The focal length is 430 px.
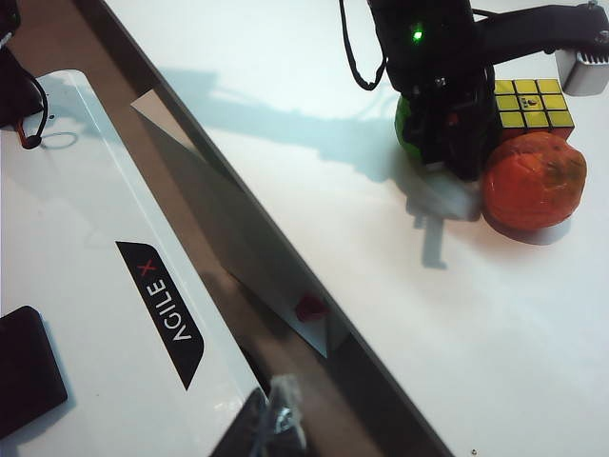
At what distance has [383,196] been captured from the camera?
39.1 cm

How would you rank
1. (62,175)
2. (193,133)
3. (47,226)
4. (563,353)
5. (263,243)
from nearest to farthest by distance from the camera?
1. (563,353)
2. (47,226)
3. (62,175)
4. (193,133)
5. (263,243)

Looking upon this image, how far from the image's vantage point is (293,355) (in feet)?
3.480

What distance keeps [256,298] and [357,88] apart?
0.777 metres

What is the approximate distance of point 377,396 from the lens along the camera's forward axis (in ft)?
3.290

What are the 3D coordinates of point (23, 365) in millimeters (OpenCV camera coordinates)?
(-204, 99, 309)

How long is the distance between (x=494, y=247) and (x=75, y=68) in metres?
1.758

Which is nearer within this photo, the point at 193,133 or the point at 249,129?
the point at 249,129

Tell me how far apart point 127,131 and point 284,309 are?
2.910 feet

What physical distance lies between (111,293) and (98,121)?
8.44 inches

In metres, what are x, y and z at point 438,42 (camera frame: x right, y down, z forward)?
(0.077, -0.111, 0.262)

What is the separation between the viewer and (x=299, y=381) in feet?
3.382

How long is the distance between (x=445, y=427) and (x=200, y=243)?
1.027 metres

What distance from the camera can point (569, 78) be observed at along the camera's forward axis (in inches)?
9.95

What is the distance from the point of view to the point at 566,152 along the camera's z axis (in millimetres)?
317

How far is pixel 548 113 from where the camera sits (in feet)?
1.159

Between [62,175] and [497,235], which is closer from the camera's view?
[497,235]

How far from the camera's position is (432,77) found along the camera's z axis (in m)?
0.276

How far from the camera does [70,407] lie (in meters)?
0.313

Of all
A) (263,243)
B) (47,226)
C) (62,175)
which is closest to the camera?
(47,226)

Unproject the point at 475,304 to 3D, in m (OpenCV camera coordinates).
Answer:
(0.128, 0.060, 0.336)

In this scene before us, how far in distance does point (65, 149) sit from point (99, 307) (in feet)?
0.631

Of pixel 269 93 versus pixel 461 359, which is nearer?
pixel 461 359
